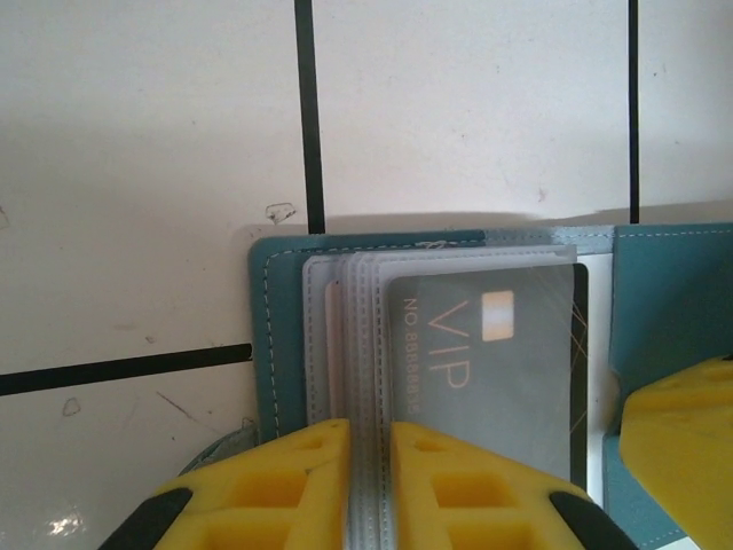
### Along the approach vector, what's the offset from the TCP to the dark vip card at 493,367?
14 mm

### how much left or right till im lined up with the open card holder at 277,332
a: left: 20 mm
b: right: 20 mm
a

### How far is it, along the gripper's heading, from the fingertips to the open card holder at 277,332?
14 mm

### Find the gripper displacement, left-right and up-down in the camera view, that aligns it with the dark vip card at 493,367.
a: right: 27 mm, up: 9 mm
b: left: 27 mm, up: 9 mm
a

